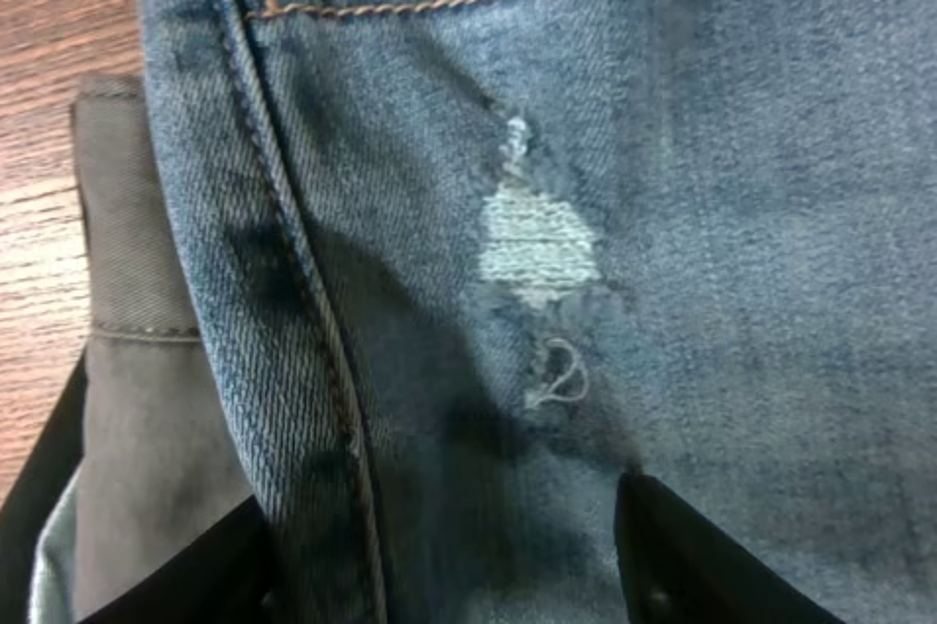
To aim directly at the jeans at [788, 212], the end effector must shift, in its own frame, up.
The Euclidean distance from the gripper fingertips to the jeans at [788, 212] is 0.063 meters.
